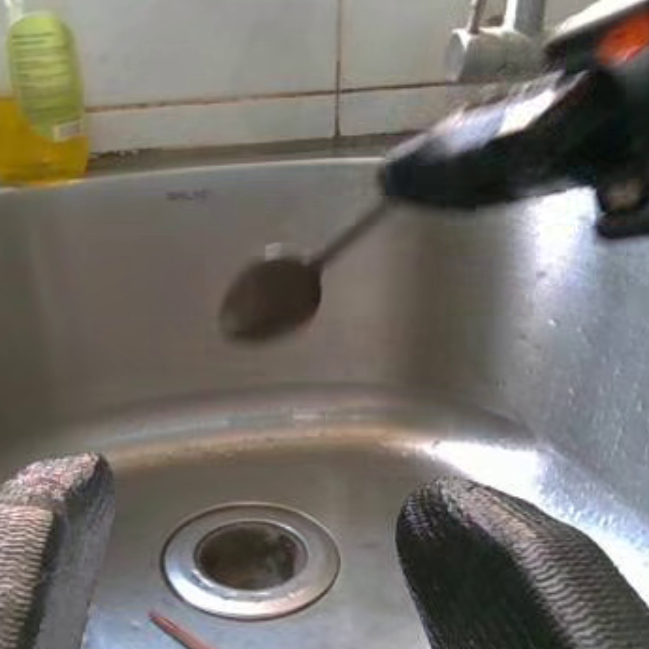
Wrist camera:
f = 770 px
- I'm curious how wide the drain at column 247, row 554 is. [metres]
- 0.101 metres
